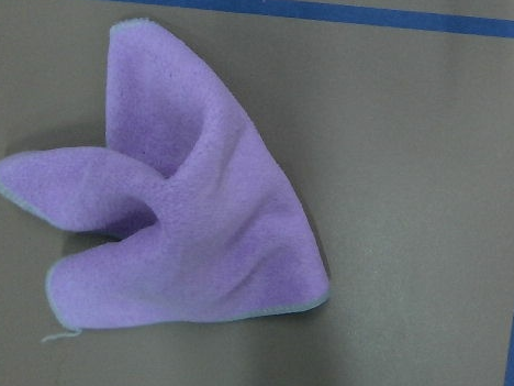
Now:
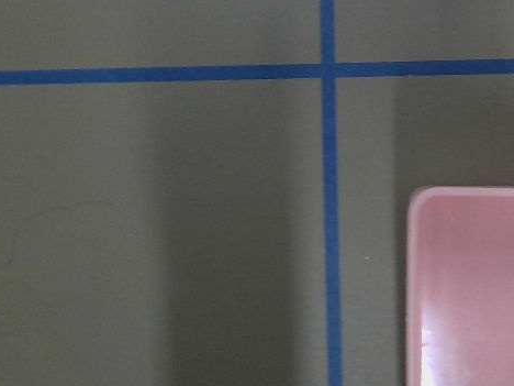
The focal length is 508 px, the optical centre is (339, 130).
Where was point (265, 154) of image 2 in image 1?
[470, 124]
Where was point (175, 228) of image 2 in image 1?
[353, 197]
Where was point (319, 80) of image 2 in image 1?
out of view
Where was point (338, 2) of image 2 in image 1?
out of view
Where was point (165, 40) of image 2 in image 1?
out of view
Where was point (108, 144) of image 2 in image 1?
[283, 90]
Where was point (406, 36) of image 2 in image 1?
out of view
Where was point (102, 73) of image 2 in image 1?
[285, 2]
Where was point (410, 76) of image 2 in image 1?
out of view
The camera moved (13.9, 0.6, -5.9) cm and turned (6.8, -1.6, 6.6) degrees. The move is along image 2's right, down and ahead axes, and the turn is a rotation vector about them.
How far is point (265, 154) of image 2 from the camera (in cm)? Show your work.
Match in image 1: (470, 124)
Lens distortion: small
Corrected for the turn = (470, 124) rotated by (-6.8, 1.6, -6.6) degrees = (488, 168)
Disparity in x = 488 - 265 = 223 px
Pixels from centre = 488 - 339 = 149 px
Depth = (focal length × move right - pixels from centre × move ahead) / disparity = (508 × 13.9 - 149 × (-5.9)) / 223 = (7061.2 - (-879.1)) / 223 = 7940.3 / 223 = 35.6 cm
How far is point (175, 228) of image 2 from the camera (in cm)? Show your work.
Match in image 1: (353, 197)
Lens distortion: small
Corrected for the turn = (353, 197) rotated by (-6.8, 1.6, -6.6) degrees = (379, 257)
Disparity in x = 379 - 175 = 204 px
Pixels from centre = 379 - 339 = 40 px
Depth = (focal length × move right - pixels from centre × move ahead) / disparity = (508 × 13.9 - 40 × (-5.9)) / 204 = (7061.2 - (-236)) / 204 = 7297.2 / 204 = 35.8 cm
